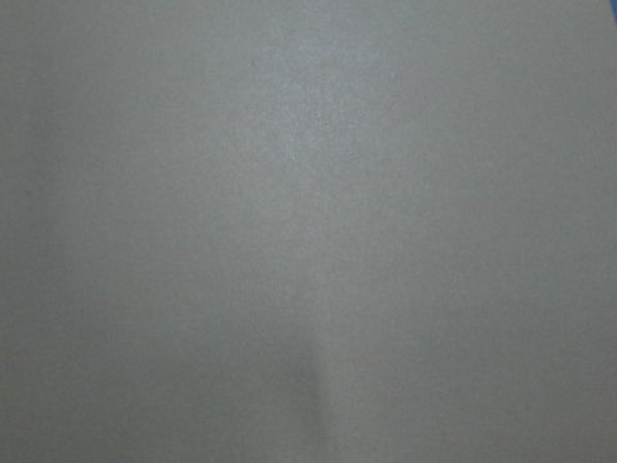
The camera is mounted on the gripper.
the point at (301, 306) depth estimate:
25 cm
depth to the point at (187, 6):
29 cm
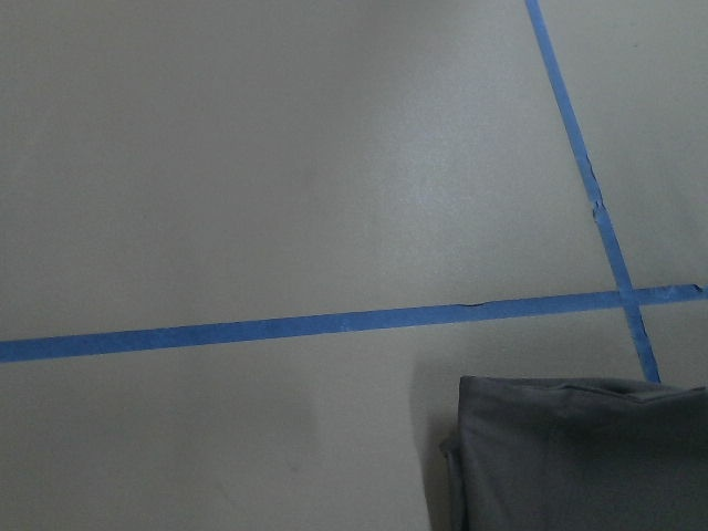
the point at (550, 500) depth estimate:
25 cm
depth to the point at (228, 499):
23 cm
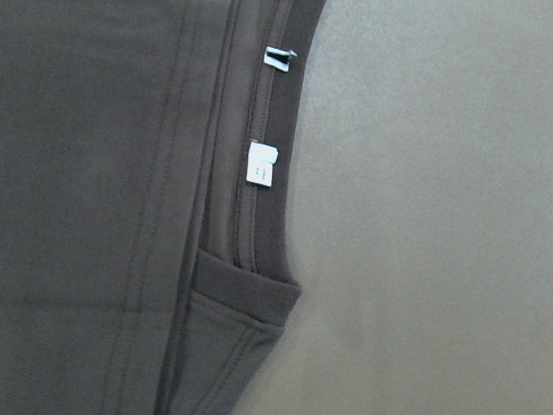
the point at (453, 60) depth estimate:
24 cm
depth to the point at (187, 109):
21 cm
